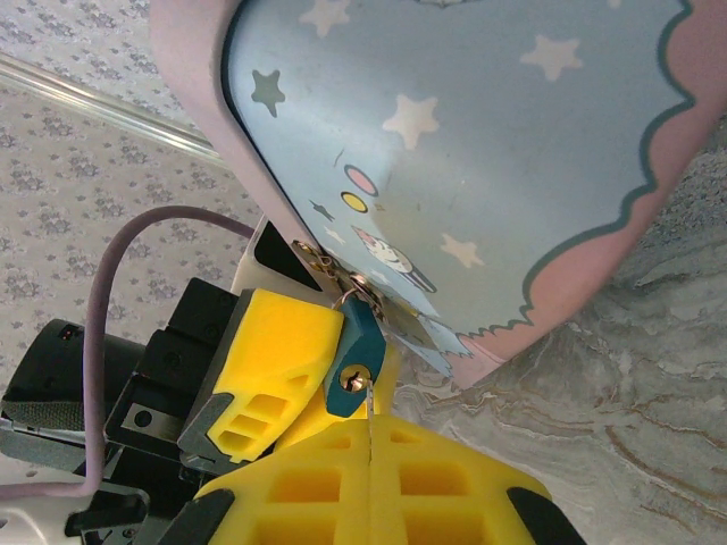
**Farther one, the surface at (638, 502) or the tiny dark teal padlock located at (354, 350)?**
the surface at (638, 502)

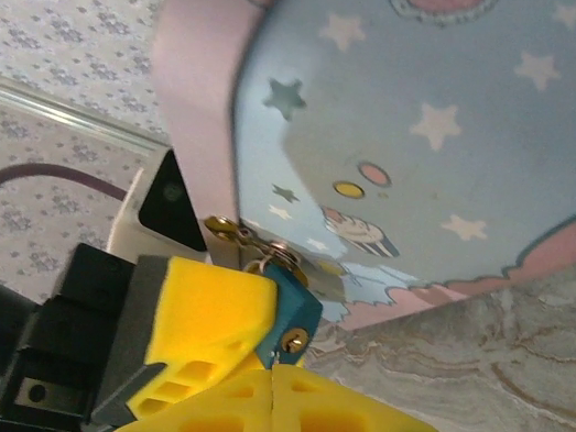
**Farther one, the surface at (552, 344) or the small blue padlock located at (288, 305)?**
the surface at (552, 344)

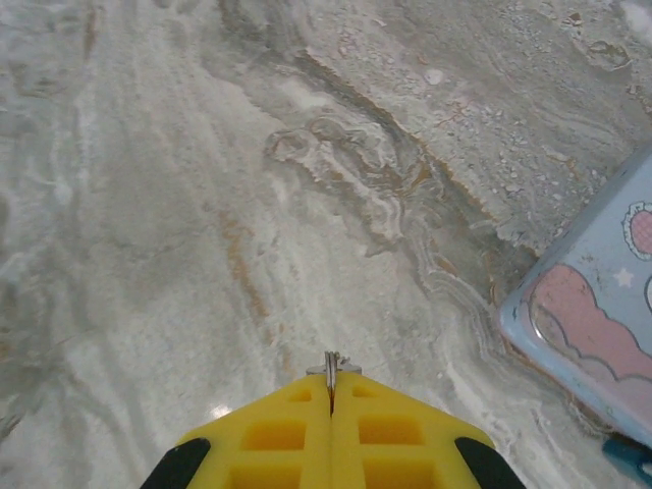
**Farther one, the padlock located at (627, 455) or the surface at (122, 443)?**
the surface at (122, 443)

